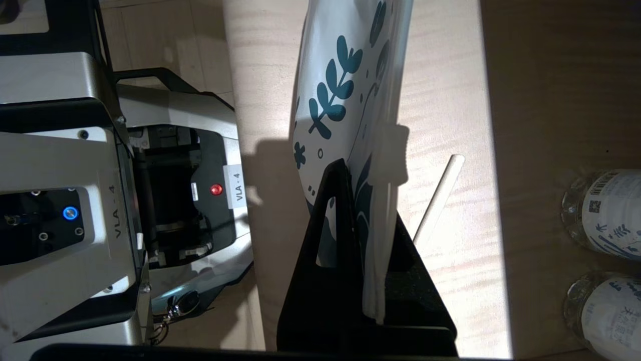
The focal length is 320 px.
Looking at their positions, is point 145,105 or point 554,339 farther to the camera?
point 145,105

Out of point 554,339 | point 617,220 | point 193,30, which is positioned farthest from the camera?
point 193,30

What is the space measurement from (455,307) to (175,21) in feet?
3.657

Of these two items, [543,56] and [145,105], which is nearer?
[543,56]

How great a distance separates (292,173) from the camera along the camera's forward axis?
258 mm

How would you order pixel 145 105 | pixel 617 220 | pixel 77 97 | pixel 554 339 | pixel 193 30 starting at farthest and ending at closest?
pixel 193 30 → pixel 145 105 → pixel 77 97 → pixel 554 339 → pixel 617 220

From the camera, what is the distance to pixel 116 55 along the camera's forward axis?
99.5cm

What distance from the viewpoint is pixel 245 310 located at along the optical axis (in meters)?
1.004

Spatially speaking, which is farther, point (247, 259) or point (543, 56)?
point (247, 259)

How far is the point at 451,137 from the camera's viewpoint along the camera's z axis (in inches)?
10.57

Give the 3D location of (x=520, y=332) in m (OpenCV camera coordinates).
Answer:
(0.165, 0.127, 0.269)

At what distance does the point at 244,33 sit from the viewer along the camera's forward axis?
255mm

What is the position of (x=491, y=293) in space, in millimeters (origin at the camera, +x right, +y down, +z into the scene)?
(140, 94, 270)

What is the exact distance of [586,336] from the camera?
0.780 feet

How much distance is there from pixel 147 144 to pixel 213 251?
1.007ft

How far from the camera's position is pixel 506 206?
0.273 metres

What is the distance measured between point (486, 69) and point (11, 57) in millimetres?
491

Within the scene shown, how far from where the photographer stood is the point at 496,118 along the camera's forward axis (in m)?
0.271

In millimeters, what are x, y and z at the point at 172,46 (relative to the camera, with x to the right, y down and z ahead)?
(-477, -425, 1000)

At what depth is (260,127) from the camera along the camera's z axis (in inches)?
10.11

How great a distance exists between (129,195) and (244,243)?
386mm

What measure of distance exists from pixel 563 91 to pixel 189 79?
990mm

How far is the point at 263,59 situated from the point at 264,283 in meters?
0.177
